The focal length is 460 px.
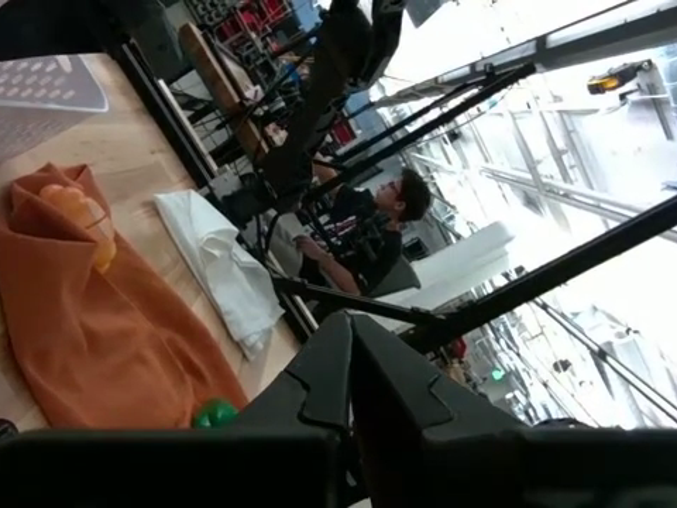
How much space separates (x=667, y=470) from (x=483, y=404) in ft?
0.10

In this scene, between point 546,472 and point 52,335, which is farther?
point 52,335

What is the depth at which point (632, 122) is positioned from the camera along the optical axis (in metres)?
3.33

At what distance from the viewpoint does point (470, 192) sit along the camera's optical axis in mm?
4666

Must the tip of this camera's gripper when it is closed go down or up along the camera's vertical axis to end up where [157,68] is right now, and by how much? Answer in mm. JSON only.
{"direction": "up", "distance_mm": 135}

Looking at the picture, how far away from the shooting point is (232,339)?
1.841ft

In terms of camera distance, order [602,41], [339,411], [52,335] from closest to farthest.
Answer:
[339,411], [52,335], [602,41]

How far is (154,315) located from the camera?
39.7cm

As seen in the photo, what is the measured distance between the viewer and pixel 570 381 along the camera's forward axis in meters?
4.26

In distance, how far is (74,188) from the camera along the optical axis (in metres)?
0.34

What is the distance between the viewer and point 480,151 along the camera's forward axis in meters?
4.70

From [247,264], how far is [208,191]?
0.505ft

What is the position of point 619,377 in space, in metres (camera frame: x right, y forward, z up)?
(2.427, 4.044, -1.068)

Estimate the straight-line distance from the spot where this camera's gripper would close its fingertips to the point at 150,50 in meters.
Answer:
0.25

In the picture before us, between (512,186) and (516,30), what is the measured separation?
5.338 feet

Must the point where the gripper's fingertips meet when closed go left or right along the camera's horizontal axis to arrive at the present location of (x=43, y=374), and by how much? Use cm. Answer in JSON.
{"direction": "left", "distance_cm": 18.1}

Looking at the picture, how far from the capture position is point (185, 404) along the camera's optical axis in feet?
1.21

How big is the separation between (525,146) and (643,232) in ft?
12.71

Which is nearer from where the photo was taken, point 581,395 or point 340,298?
point 340,298

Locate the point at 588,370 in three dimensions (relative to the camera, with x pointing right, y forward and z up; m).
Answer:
(2.271, 4.246, -1.059)

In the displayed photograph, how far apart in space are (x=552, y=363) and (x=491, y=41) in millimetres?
2871

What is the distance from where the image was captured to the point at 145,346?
358 mm

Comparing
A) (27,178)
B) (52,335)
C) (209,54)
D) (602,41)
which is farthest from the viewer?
(602,41)

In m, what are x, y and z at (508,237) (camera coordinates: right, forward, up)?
(1.493, 4.117, 0.143)

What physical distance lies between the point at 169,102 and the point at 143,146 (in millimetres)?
190

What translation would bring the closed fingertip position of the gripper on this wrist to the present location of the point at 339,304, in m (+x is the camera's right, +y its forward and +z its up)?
(-0.005, 0.733, -0.072)
